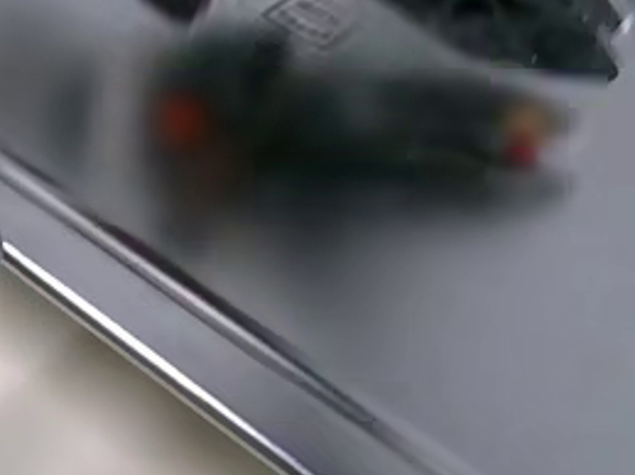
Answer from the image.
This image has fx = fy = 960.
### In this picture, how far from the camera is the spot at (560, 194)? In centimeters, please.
20

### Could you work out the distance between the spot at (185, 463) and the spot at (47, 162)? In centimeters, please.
7

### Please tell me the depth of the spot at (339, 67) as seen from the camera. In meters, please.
0.22

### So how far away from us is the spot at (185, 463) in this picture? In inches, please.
6

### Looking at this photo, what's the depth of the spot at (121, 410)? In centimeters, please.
15

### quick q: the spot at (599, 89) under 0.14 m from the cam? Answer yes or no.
No

